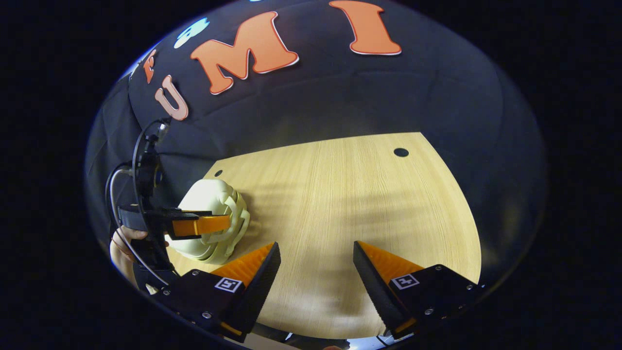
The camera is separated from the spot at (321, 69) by 0.35 meters.
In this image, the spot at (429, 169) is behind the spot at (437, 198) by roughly 0.07 meters.
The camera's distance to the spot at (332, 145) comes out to 0.59 meters.
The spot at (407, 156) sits 0.45 meters from the camera.
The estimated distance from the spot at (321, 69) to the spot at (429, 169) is 0.48 meters.
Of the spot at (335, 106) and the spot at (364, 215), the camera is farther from the spot at (335, 106).
